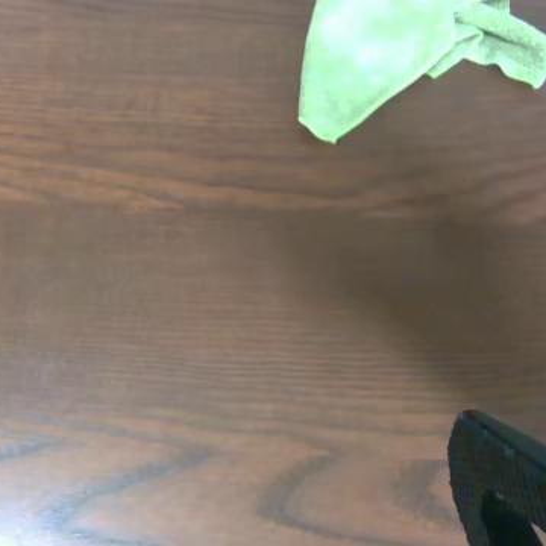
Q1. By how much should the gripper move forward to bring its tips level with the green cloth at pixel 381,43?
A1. 0.392 m

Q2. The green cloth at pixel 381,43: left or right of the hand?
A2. right

